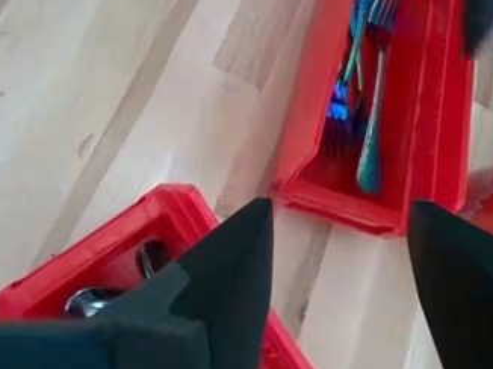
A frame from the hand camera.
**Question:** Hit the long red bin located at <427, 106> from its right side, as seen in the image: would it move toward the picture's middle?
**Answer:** yes

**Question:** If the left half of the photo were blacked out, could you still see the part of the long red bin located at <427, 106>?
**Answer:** yes

